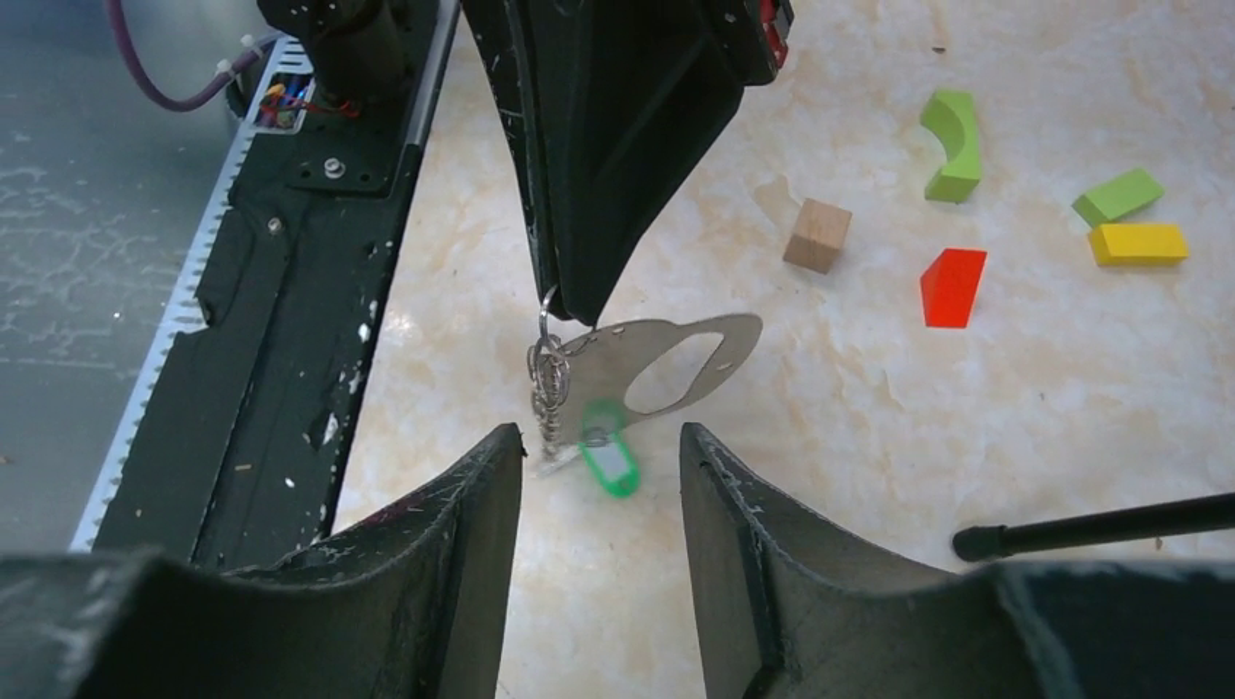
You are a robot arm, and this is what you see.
(1) If a strip of tape covers one side edge of the picture far enough to hide the red wedge block at (953, 286) but not the green-tagged key at (606, 460), which edge is it on: right or left? Format: JSON
Solution: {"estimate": "right"}
(2) Which way could the green-tagged key at (606, 460) slide in the image and risk hitting the red wedge block at (953, 286), right or left? Format: JSON
Solution: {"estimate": "right"}
